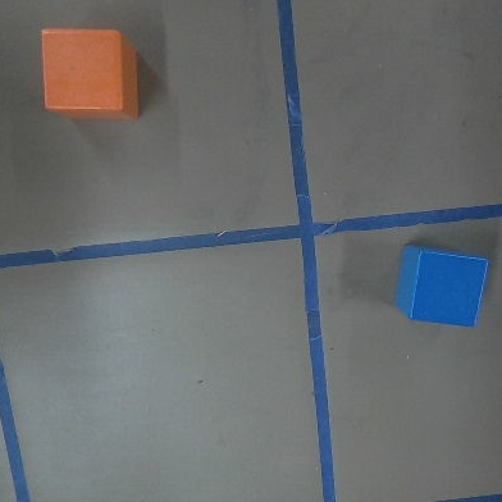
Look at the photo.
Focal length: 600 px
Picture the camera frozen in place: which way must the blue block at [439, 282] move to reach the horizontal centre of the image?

Left

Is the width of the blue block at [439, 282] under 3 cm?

No

